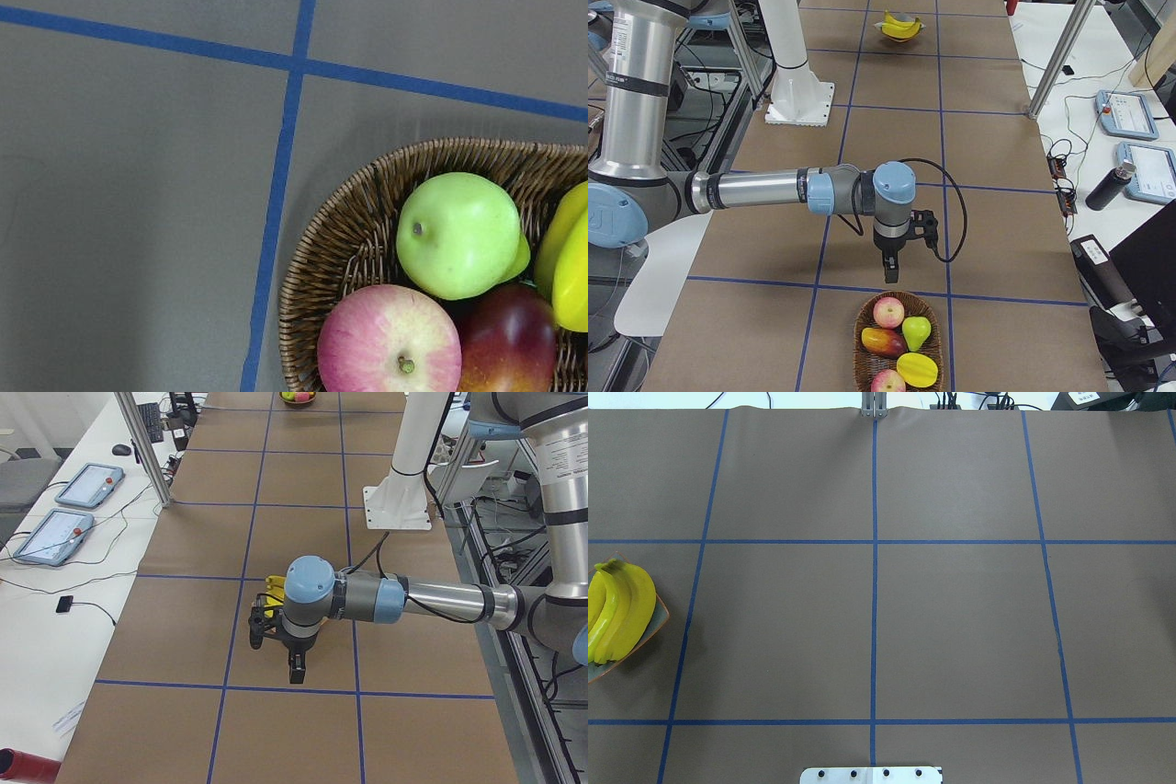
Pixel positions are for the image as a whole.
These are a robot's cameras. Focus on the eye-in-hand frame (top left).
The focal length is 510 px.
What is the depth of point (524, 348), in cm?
29.7
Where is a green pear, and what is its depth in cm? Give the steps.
Pixel: (458, 236)
Opposite edges: (458, 173), (458, 300)
Size in the image = 300 - 173 = 127 px
Actual size ≈ 7.5 cm
Depth = focal length · actual size / size in the image = 510 · 7.5 / 127 = 30.1 cm
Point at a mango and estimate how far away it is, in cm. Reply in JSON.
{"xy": [493, 379], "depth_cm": 29.7}
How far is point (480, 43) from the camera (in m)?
0.353
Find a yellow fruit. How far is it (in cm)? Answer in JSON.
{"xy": [584, 251], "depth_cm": 30.1}
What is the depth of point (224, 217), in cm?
34.4
